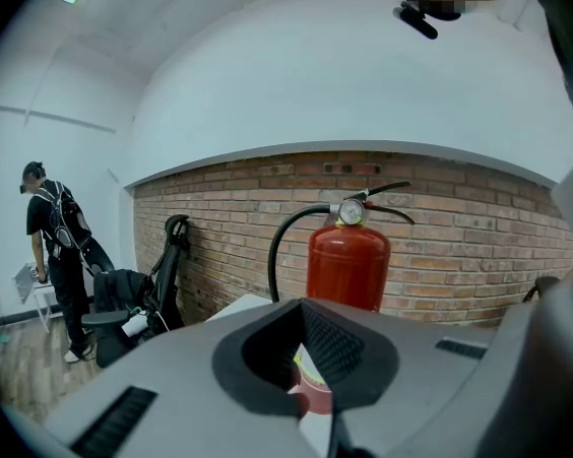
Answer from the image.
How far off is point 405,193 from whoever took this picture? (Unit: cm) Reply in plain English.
Looking through the camera, point 405,193 is about 47.7cm away.
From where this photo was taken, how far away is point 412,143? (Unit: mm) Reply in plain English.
From the lens, point 412,143 is about 346mm away.
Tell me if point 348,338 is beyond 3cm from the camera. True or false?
True.
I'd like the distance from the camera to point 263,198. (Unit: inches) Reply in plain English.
Looking through the camera, point 263,198 is about 28.3in away.
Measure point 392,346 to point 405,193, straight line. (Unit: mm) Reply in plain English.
A string stretched from point 392,346 to point 405,193 would measure 621mm.
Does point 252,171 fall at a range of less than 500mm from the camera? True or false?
False.
